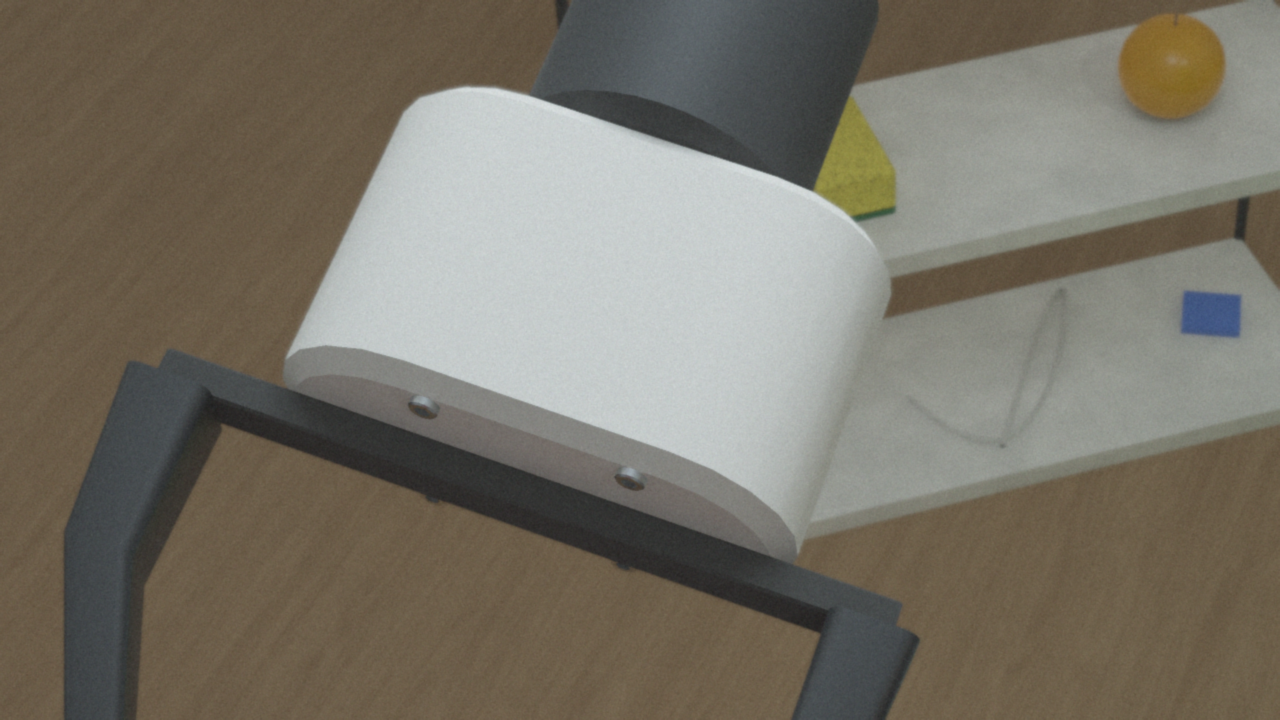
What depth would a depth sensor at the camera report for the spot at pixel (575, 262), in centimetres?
37.5 cm.

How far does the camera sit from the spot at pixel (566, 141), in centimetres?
38.4 cm.

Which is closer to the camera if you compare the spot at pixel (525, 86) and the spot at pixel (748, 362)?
The spot at pixel (748, 362).

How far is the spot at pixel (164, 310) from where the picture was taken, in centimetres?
211.1 cm.

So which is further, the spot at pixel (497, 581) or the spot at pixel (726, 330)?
The spot at pixel (497, 581).

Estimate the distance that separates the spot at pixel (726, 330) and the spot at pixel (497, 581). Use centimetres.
148.5 cm.

